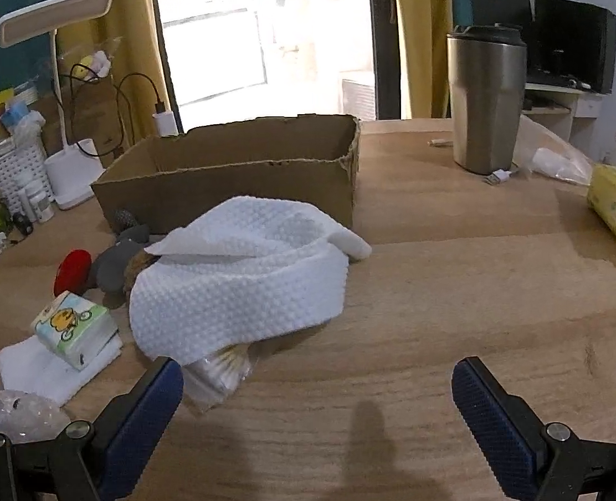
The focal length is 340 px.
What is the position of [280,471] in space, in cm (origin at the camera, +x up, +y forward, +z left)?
(-10.4, 13.6, 1.4)

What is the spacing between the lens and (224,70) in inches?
75.59

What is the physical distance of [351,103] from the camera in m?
2.170

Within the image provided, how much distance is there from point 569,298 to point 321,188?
20.3 centimetres

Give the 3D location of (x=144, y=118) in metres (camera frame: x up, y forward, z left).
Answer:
(0.278, 0.622, 0.343)

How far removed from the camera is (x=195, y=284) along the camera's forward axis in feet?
0.539

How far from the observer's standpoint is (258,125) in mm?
358

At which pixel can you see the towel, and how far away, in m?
(237,287), 0.160 m

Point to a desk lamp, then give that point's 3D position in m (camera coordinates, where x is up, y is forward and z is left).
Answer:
[73,172], at (0.126, 0.441, 0.372)

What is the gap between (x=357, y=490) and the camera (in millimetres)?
124

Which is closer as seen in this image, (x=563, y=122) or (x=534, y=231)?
(x=534, y=231)

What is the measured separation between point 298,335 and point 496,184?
0.888ft

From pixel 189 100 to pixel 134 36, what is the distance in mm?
1618

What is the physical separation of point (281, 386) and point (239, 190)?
157 mm

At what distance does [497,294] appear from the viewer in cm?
20.6

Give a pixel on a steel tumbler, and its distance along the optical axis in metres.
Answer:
(488, 97), 0.288 metres

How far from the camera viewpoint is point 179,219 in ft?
0.999

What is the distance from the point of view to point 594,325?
0.165m

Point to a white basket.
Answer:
(16, 164)

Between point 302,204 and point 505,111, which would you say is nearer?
point 302,204

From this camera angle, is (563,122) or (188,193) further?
(563,122)
